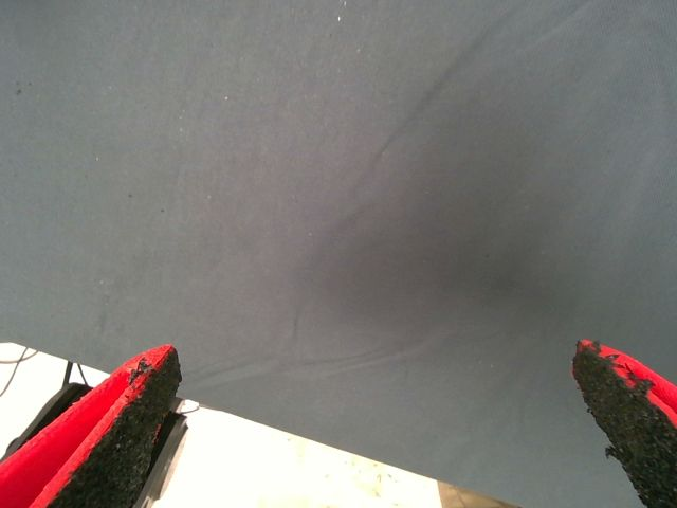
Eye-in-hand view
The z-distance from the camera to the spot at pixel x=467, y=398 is 28 cm.
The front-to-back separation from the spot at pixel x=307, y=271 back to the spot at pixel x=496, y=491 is 7 cm.
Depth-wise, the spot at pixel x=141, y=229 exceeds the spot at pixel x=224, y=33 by 4 cm.
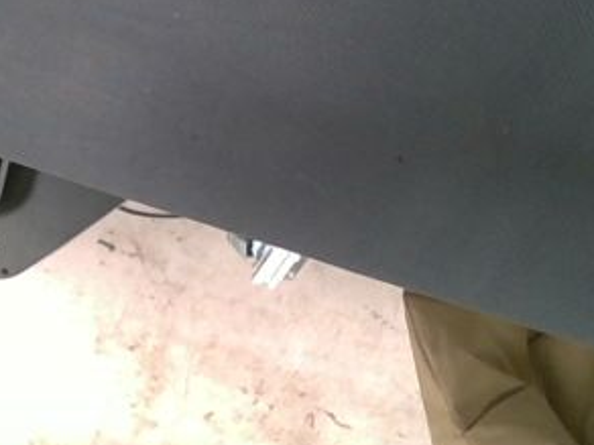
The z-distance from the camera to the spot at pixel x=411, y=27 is 20 cm.
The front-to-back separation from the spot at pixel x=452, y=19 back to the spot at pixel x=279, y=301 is 125 cm.
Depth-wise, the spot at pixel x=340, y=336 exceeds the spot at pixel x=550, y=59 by 130 cm.
